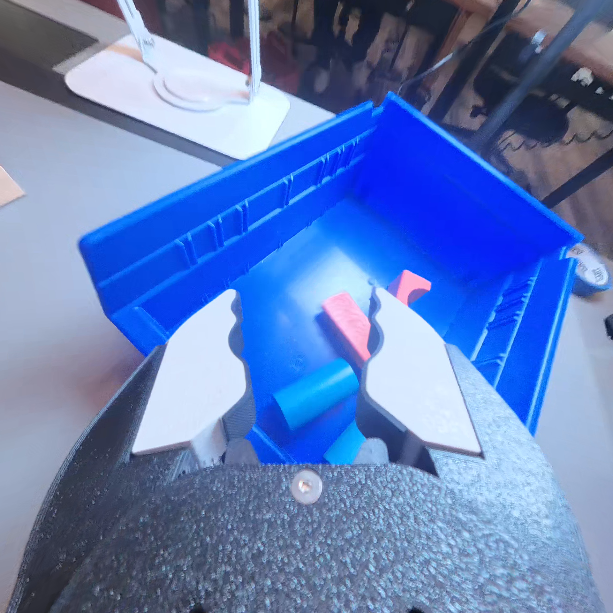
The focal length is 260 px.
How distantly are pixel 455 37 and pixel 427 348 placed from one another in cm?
194.7

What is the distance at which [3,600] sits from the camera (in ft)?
0.424

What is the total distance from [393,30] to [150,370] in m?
2.908

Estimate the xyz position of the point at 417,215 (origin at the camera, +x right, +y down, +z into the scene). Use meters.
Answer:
(0.126, -0.102, 0.290)

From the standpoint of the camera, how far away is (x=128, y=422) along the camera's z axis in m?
0.065

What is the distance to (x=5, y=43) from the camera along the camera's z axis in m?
0.287

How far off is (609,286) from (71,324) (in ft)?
2.203

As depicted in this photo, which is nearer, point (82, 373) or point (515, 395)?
point (515, 395)

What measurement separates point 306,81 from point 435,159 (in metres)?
1.989

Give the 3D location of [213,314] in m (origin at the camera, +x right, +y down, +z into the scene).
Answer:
(-0.038, 0.003, 0.105)

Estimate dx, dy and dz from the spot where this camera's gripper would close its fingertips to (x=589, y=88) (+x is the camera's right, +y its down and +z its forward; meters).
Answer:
(1.281, -0.979, 1.020)

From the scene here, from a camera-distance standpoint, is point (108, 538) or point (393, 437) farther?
point (393, 437)

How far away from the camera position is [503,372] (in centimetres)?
16.6

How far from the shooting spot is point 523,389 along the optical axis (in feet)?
0.477

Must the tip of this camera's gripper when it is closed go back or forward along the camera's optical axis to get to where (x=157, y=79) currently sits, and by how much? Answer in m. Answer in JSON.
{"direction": "forward", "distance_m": 0.168}

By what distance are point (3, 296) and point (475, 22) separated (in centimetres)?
216.0

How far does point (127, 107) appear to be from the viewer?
0.940ft

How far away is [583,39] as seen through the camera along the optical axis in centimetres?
108.0

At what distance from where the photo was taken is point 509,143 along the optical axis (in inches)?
81.96

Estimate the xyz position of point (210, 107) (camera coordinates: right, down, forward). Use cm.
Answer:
(-11.8, -24.4, 31.5)

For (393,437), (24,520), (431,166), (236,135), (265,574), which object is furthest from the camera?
(236,135)

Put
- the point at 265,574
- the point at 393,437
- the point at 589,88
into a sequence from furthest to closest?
the point at 589,88 → the point at 393,437 → the point at 265,574

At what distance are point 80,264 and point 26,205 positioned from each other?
0.245ft

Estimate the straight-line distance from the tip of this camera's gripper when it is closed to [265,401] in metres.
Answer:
0.103

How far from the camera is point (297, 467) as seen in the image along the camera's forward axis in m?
0.053

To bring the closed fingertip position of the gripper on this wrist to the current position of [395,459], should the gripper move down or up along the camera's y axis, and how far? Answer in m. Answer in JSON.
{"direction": "down", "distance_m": 0.049}

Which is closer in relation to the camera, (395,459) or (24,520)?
(395,459)
